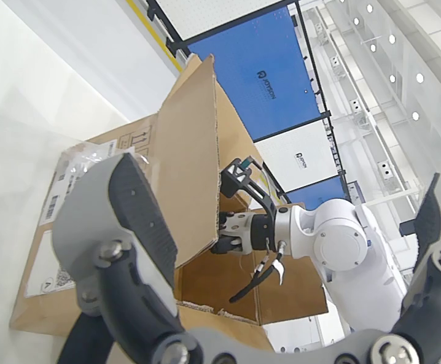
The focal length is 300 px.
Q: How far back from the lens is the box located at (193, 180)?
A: 0.9 feet
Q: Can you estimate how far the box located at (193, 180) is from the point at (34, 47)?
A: 1.2 feet
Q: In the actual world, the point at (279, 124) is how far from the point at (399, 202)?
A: 16.3 feet
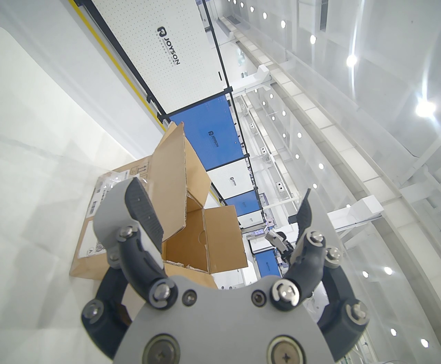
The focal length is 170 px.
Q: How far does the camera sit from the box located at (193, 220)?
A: 2.0 feet
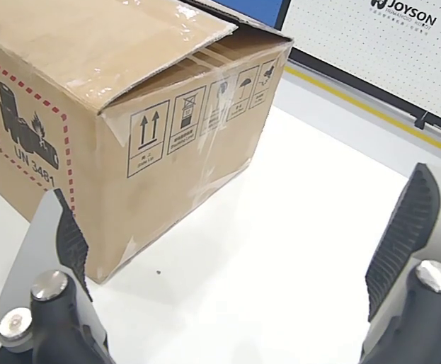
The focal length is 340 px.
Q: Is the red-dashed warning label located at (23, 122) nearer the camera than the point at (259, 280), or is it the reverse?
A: The red-dashed warning label located at (23, 122)
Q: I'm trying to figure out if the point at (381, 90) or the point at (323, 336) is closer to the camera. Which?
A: The point at (323, 336)
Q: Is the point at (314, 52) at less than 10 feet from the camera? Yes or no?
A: Yes
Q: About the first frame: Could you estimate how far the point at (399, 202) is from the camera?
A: 21.1 feet
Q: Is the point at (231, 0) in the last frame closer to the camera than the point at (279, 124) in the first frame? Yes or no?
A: Yes
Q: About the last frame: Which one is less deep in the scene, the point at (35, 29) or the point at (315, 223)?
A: The point at (35, 29)
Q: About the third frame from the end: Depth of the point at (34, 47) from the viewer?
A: 1.6 feet
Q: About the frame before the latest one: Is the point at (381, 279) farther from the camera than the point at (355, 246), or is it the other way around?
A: The point at (355, 246)
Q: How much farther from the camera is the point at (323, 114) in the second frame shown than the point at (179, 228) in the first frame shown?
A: 19.3 feet
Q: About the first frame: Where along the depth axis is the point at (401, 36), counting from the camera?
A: 20.7 feet
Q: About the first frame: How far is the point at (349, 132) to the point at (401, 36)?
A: 8.8 feet
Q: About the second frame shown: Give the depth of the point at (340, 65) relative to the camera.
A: 16.4 feet
